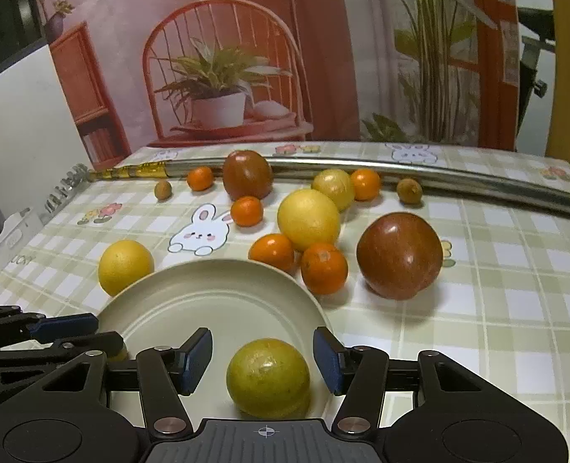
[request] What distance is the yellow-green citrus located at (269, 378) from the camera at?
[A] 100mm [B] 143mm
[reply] B
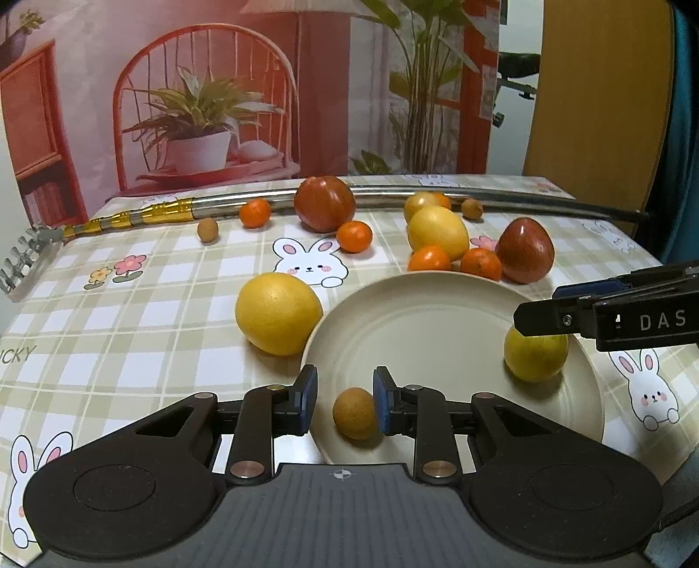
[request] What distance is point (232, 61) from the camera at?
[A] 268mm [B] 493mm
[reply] B
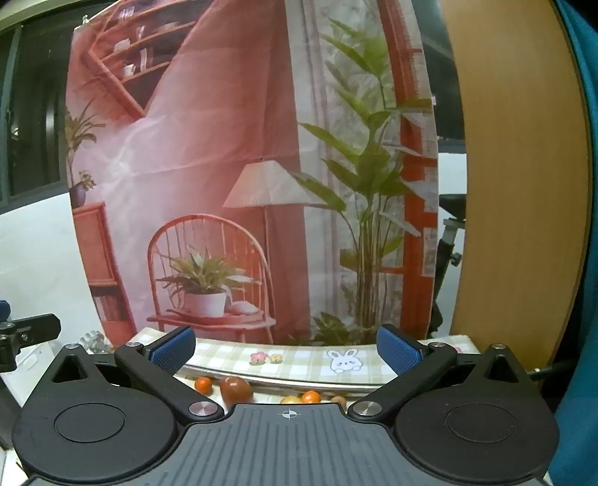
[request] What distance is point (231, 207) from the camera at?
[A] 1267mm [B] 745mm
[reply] B
